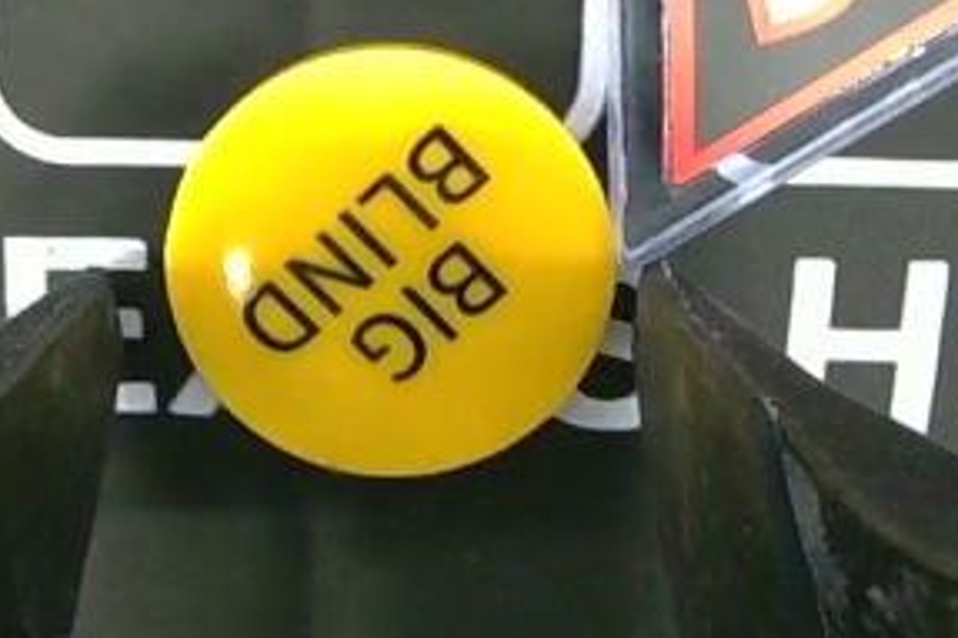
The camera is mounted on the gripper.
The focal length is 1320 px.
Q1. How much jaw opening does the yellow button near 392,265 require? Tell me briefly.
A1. Close to 1.8 inches.

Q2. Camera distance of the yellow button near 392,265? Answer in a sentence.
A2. It's about 5.3 inches away.

